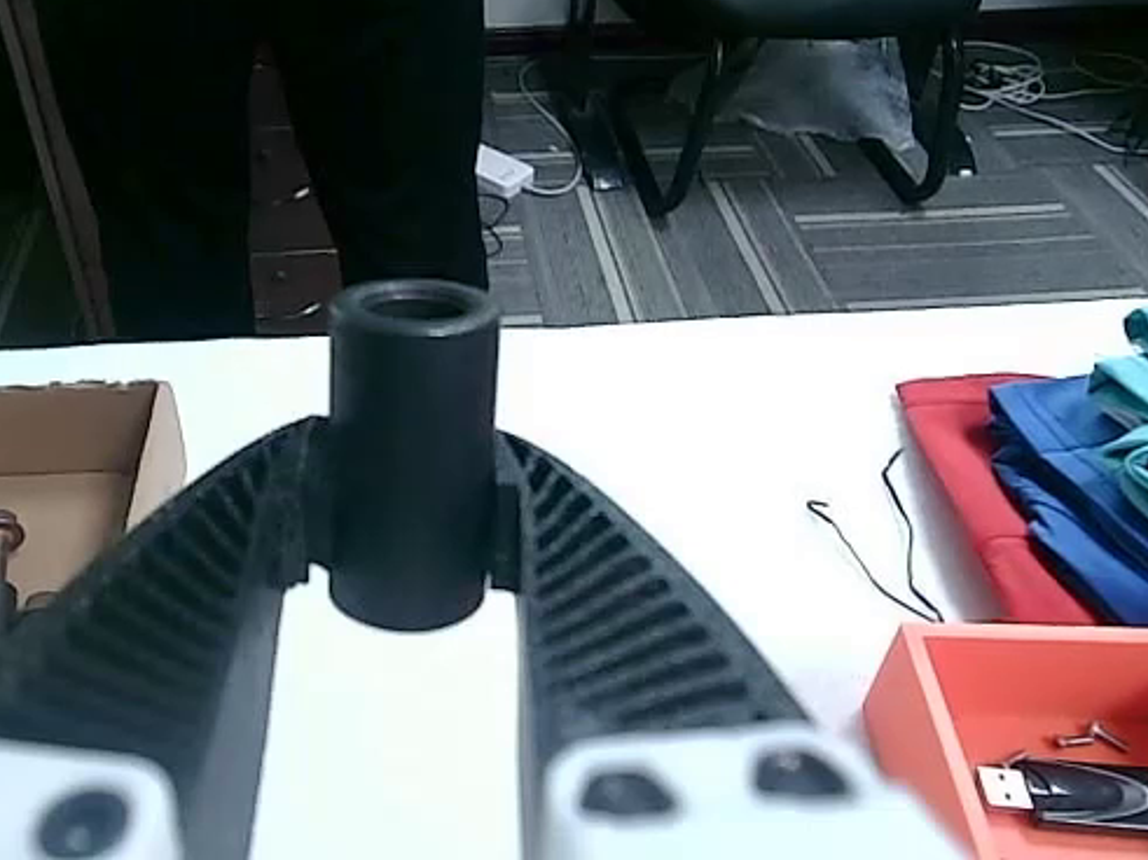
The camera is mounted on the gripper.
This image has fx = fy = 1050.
Input: What is the real-world size of the black sleeve seen at (x=412, y=417) at its longest?
Output: 47mm
Input: 50mm of clearance, enough for the black sleeve seen at (x=412, y=417)?
Output: yes
Input: What distance is the black sleeve seen at (x=412, y=417) from the camera at?
Output: 131mm
